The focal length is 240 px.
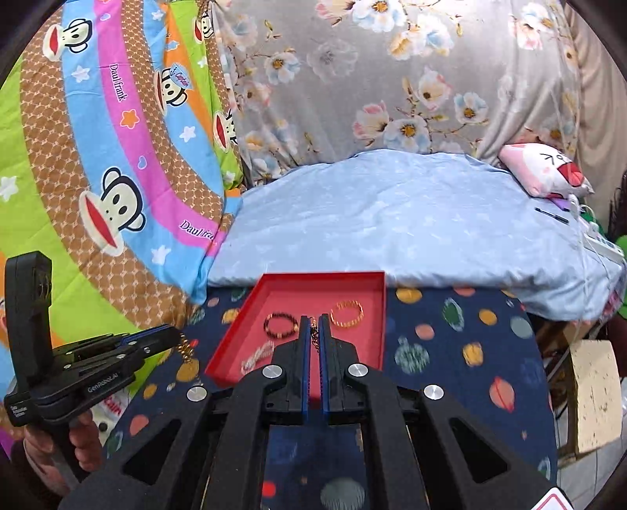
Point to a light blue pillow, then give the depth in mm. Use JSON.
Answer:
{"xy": [392, 220], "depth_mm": 595}

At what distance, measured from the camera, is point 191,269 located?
1.714ft

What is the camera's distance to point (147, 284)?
1.512ft

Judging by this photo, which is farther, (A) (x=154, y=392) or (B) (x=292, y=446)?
(A) (x=154, y=392)

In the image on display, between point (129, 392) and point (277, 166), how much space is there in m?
1.166

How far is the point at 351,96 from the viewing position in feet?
2.832

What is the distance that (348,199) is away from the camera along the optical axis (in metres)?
0.761

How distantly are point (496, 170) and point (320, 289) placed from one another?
96.5cm

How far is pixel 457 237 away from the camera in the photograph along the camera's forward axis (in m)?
0.483

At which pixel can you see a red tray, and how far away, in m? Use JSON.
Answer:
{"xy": [376, 298], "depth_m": 0.428}

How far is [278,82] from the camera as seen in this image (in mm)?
860

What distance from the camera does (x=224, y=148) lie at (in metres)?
0.907

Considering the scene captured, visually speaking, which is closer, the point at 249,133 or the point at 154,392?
the point at 154,392

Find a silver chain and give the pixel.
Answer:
(257, 356)

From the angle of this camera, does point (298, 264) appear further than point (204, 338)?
Yes

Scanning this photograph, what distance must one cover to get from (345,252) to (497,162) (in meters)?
0.940

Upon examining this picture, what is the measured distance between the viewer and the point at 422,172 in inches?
33.79

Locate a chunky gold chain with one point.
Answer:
[185,349]

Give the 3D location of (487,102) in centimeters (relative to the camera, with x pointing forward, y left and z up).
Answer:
(67.4, -75.0, 69.9)

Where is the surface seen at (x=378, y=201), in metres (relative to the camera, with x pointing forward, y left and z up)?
(0.704, -0.192, 0.190)

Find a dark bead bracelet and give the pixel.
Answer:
(280, 326)

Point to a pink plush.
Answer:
[545, 169]

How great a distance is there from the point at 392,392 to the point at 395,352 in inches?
11.64
